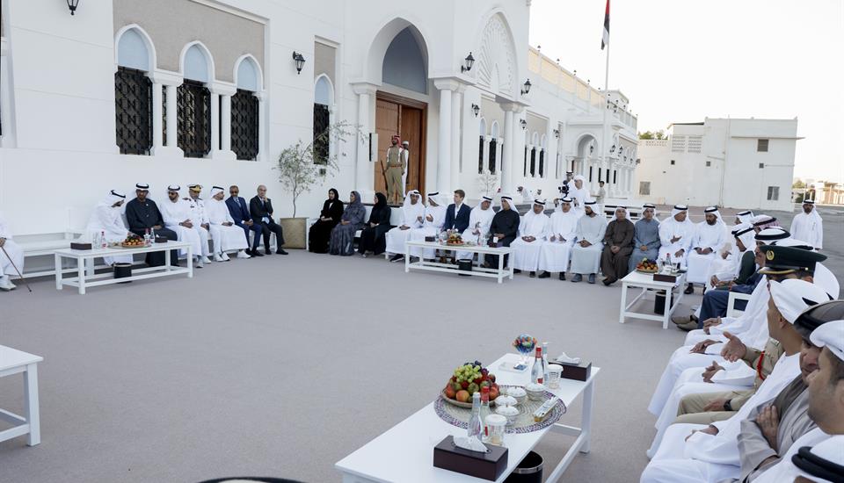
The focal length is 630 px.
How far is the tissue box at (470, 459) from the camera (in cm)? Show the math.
Edge pixels: (433, 449), (506, 466)
True span ≈ 27.2 cm
Span in the image = √((506 - 433)² + (466 - 449)²) = 75 px
Depth = focal length × true span / span in the image = 630 × 27.2 / 75 = 228.5 cm
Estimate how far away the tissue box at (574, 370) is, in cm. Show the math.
Edge pixels: (550, 363), (592, 363)
True span ≈ 22.1 cm
Span in the image = 592 - 550 = 42 px
Depth = focal length × true span / span in the image = 630 × 22.1 / 42 = 331.5 cm
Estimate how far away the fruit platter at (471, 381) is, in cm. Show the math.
Edge pixels: (441, 391), (500, 391)
True span ≈ 27.0 cm
Span in the image = 500 - 441 = 59 px
Depth = focal length × true span / span in the image = 630 × 27.0 / 59 = 288.3 cm
